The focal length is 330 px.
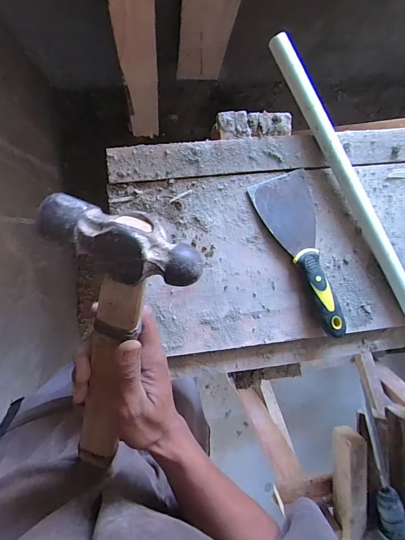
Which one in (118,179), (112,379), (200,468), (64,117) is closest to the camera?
(112,379)

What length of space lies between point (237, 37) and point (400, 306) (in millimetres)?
1212

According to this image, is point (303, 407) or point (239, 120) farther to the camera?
point (303, 407)

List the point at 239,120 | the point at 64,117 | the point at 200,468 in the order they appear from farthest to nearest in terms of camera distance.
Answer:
the point at 64,117 > the point at 239,120 > the point at 200,468

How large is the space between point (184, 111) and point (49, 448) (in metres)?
1.317

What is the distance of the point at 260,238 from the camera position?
1.286 feet

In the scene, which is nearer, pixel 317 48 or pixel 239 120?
pixel 239 120

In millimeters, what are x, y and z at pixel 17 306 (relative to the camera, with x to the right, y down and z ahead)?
(-442, 87, 793)

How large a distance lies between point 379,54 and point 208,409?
5.224 ft

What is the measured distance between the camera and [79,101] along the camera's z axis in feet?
3.914

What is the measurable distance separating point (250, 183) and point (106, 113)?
108.4cm

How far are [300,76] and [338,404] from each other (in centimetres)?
116.6

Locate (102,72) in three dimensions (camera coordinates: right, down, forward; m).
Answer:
(-0.354, -0.698, 1.170)

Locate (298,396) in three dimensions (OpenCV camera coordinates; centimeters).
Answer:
(39.5, 52.2, 136.3)

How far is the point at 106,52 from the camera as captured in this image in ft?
3.723

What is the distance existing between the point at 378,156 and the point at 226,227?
0.205 metres

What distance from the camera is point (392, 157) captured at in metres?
0.406

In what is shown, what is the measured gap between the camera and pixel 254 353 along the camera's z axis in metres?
0.410

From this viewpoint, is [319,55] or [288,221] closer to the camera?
[288,221]

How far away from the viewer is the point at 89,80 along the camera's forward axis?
1.168m

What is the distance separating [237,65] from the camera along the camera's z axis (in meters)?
1.255

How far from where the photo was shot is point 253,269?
39.5 centimetres

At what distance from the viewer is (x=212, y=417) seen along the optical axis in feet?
4.955
